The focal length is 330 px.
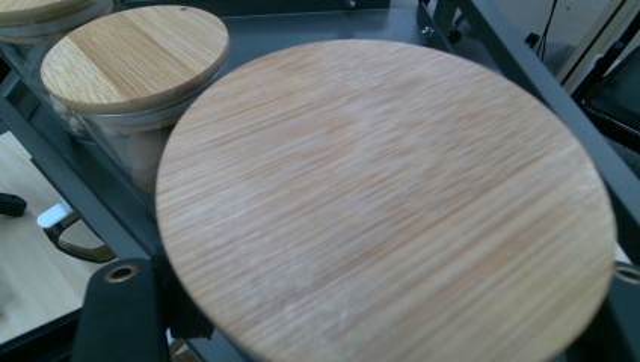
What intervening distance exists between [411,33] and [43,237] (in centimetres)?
37.9

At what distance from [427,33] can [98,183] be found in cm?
25.5

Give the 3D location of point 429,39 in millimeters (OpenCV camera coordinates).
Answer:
(87, -111, 258)

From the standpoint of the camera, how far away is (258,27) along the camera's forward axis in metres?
0.27

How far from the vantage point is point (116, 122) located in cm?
10.7

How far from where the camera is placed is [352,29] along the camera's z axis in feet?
0.89

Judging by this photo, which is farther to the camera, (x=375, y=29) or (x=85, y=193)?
(x=375, y=29)

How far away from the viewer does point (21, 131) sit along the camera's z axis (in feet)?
0.61

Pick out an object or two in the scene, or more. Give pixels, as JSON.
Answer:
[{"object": "round bamboo lid", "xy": [385, 204]}]

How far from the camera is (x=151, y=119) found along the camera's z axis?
4.31 inches

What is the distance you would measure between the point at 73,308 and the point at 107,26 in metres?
0.25

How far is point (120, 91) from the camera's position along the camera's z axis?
10.5cm

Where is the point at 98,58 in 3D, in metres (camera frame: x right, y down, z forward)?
(-0.078, -0.043, 0.115)

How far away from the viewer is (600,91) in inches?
28.86

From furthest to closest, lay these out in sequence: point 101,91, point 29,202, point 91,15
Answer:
point 29,202 → point 91,15 → point 101,91

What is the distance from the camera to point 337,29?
0.27m

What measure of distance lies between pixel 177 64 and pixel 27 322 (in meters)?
0.28

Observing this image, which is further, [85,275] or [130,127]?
[85,275]
